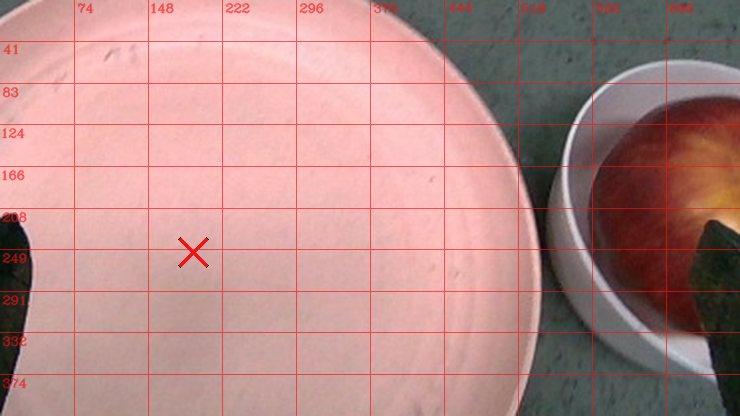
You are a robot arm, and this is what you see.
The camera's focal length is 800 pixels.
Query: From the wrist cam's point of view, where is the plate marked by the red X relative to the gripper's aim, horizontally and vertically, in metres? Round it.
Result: left by 0.04 m, then down by 0.12 m
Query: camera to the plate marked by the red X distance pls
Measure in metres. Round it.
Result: roughly 0.28 m
